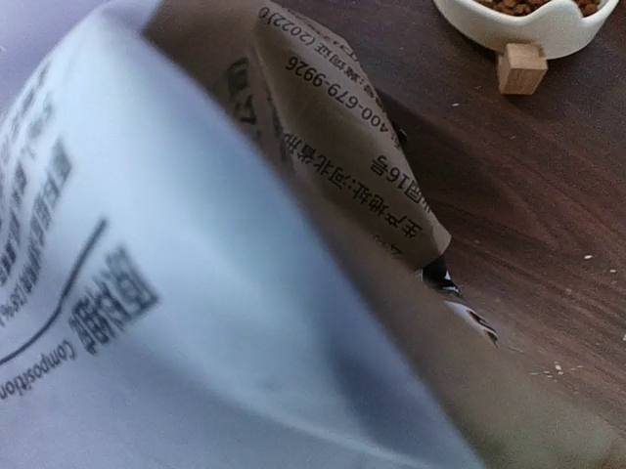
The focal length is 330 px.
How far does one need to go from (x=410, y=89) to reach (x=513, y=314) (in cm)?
16.0

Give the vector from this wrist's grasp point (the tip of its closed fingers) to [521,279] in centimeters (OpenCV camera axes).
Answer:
(12.5, -2.5, 8.7)

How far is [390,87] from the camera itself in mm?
205

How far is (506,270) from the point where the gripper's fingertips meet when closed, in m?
0.150

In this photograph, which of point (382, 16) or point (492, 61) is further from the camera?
point (382, 16)

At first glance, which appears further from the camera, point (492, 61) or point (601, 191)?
point (492, 61)

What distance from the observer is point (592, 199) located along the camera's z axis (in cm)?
15.8

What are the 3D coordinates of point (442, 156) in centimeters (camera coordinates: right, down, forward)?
(7.8, -4.7, 19.5)

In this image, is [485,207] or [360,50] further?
[360,50]

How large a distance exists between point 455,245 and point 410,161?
0.060 meters

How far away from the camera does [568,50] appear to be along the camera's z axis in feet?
0.445

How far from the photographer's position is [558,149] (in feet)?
0.542

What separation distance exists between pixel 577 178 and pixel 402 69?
0.135 meters

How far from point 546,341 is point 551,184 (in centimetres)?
10.1

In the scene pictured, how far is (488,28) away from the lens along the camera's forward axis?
14.1 cm

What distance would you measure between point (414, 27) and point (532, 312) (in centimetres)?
20.6

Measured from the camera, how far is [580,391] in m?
0.161

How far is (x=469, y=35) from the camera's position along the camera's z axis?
16.3 centimetres

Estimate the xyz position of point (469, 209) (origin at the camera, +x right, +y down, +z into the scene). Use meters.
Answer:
(0.094, -0.014, 0.190)

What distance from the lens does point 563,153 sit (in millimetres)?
164

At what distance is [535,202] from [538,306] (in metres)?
0.065

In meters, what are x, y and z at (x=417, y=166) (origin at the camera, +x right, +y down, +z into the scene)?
(0.063, -0.042, 0.201)

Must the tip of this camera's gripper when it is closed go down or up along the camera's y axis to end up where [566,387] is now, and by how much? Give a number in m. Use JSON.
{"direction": "down", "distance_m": 0.051}

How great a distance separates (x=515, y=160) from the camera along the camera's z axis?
0.580 feet
